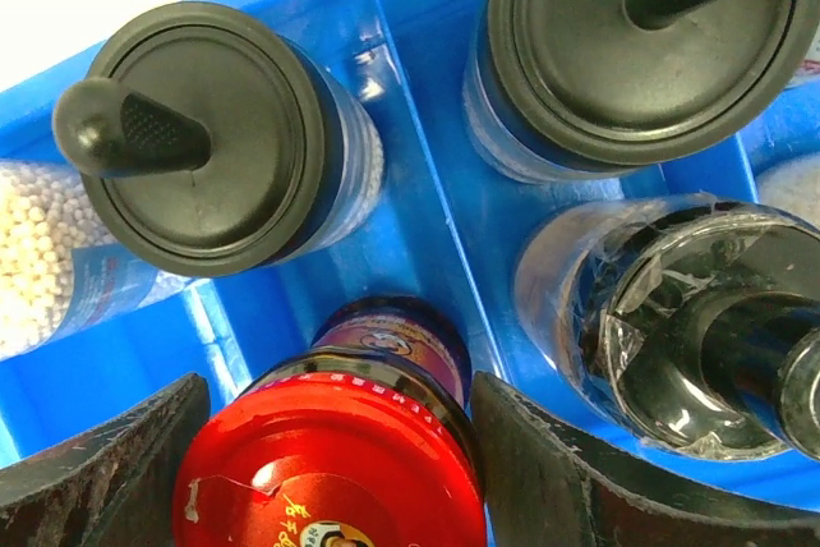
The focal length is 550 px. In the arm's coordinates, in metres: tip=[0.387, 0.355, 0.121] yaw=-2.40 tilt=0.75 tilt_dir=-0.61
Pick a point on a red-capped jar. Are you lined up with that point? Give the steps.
Red-capped jar: pixel (330, 522)
Going straight down, the gripper lands at: (340, 383)
Gap right in the image: about 0.008 m
Gap up in the image: about -0.013 m
Image right, in the arm's axes = (cos(yaw), sin(yaw)) = (cos(-2.40), sin(-2.40)) = (-0.737, -0.675)
Image up, in the arm's axes = (-sin(yaw), cos(yaw)) = (0.675, -0.737)
Move = gap right * image right + gap up * image up = 0.008 * (-0.737, -0.675) + (-0.013) * (0.675, -0.737) = (-0.015, 0.004) m
Goal = tip + move = (0.387, 0.355) + (-0.015, 0.004) = (0.372, 0.359) m
Length of the move = sqrt((-0.015)^2 + 0.004^2) = 0.016 m
Lined up (within 0.02 m)? 0.016 < 0.02, so yes
